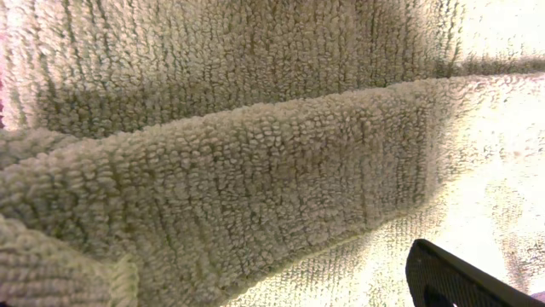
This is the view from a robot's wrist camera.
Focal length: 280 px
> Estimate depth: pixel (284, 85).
approximately 9.8 centimeters
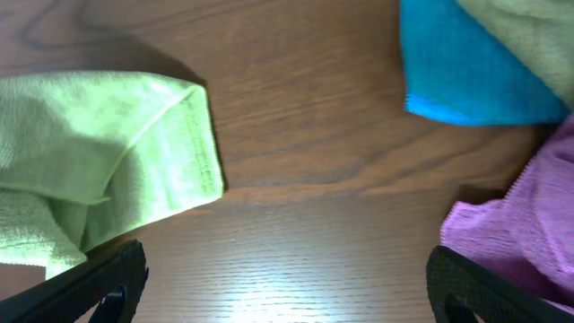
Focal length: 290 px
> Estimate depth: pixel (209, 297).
approximately 27.7 centimeters
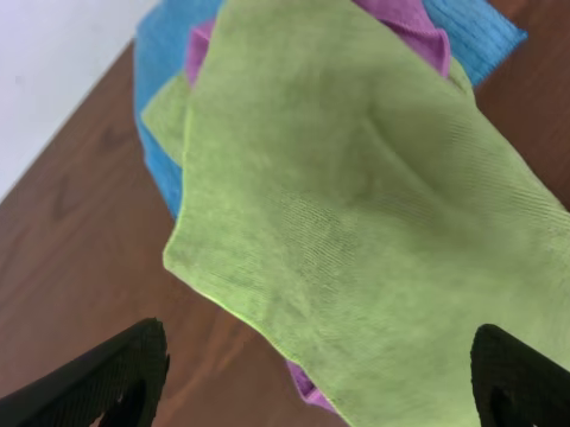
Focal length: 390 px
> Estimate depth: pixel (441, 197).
approximately 22.3 centimeters
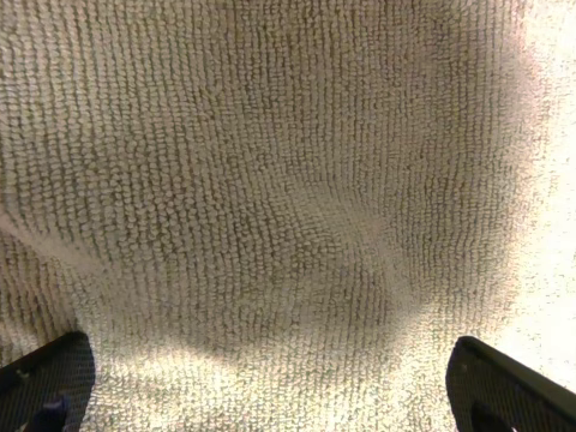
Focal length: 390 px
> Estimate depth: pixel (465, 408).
approximately 9.0 centimeters
